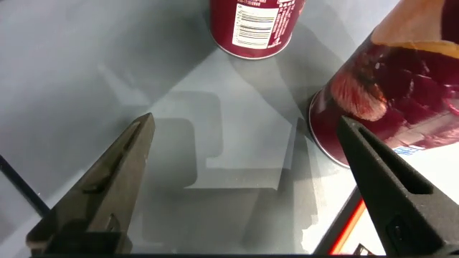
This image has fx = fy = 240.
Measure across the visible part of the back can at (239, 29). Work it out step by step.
Real size ≈ 6.0 cm
Opposite edges: (210, 29), (292, 29)
Size in pixels = 292 - 210 = 82 px
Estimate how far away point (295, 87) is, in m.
0.178
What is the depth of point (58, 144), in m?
0.154
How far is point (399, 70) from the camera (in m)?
0.088
